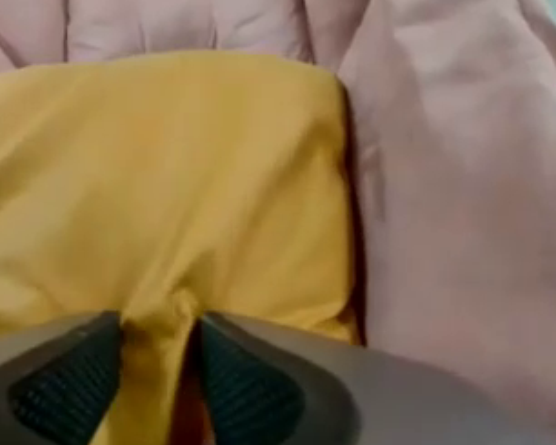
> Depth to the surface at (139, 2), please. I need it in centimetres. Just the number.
24.7
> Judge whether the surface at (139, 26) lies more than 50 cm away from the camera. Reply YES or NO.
NO
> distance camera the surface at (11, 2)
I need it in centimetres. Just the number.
16.3
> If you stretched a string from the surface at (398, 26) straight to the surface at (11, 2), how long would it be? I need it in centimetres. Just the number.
43.5
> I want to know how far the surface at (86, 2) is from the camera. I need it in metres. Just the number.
0.230
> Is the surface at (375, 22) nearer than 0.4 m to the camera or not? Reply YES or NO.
YES
